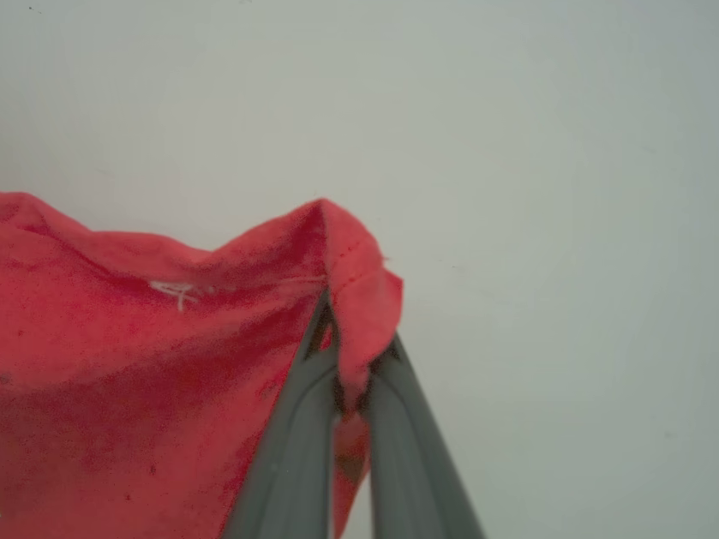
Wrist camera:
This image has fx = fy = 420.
> Give the depth of pixel (52, 31) relative to the camera. I need it in millimeters.
About 319 mm.
> Could you estimate how far pixel (92, 105) is from the camera (millimeters)?
About 335 mm.
> Give me the depth of pixel (552, 314). I need it in millimeters.
About 370 mm.
> how far is pixel (92, 105) from pixel (542, 536) in real life
I need it in millimeters.
About 563 mm.
